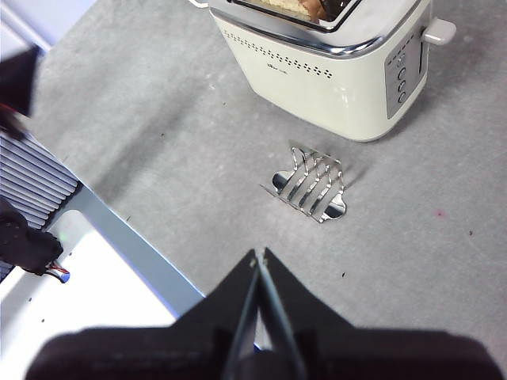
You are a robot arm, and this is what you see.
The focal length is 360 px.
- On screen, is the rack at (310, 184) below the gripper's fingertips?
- No.
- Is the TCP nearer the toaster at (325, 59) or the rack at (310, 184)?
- The toaster.
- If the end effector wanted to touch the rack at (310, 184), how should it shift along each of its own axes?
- 0.070 m right, 0.100 m down, 0.354 m forward.
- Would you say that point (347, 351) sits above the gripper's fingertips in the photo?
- No.
